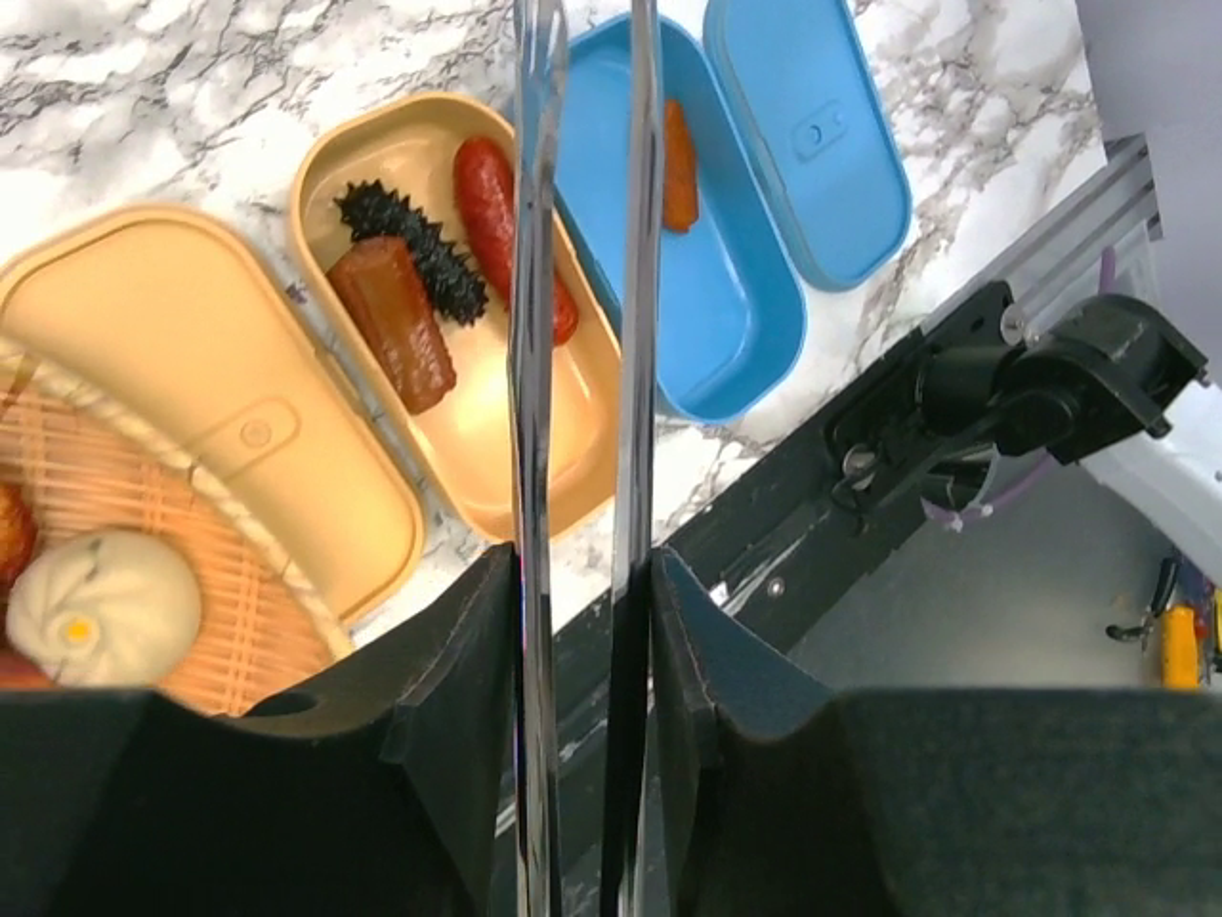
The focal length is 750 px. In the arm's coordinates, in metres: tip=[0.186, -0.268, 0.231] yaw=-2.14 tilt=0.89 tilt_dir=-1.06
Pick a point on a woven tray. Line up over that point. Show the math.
Woven tray: pixel (90, 467)
Spot straight below the gripper: (583, 562)
Error right in the picture ≈ -0.097 m
Error up in the picture ≈ 0.005 m
Picture right, in the arm's axes = (cos(yaw), sin(yaw)) = (cos(-2.14), sin(-2.14)) = (-0.539, -0.842)
Picture up, in the arm's axes = (-sin(yaw), cos(yaw)) = (0.842, -0.539)
Move = error right * picture right + error up * picture up = -0.097 * (-0.539, -0.842) + 0.005 * (0.842, -0.539) = (0.056, 0.079) m
Target = tip + move = (0.186, -0.268) + (0.056, 0.079) = (0.242, -0.189) m
Distance to move = sqrt(0.056^2 + 0.079^2) = 0.097 m
Lined up already (within 0.02 m)? 0.097 >= 0.02, so no
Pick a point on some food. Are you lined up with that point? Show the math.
Food: pixel (379, 287)
Spot straight below the gripper: (583, 562)
Error right in the picture ≈ 0.004 m
Error up in the picture ≈ 0.072 m
Picture right, in the arm's axes = (cos(yaw), sin(yaw)) = (cos(-2.14), sin(-2.14)) = (-0.539, -0.842)
Picture up, in the arm's axes = (-sin(yaw), cos(yaw)) = (0.842, -0.539)
Move = error right * picture right + error up * picture up = 0.004 * (-0.539, -0.842) + 0.072 * (0.842, -0.539) = (0.058, -0.042) m
Target = tip + move = (0.186, -0.268) + (0.058, -0.042) = (0.244, -0.310) m
Distance to move = sqrt(0.058^2 + (-0.042)^2) = 0.072 m
Lined up (within 0.02 m)? 0.072 >= 0.02, so no
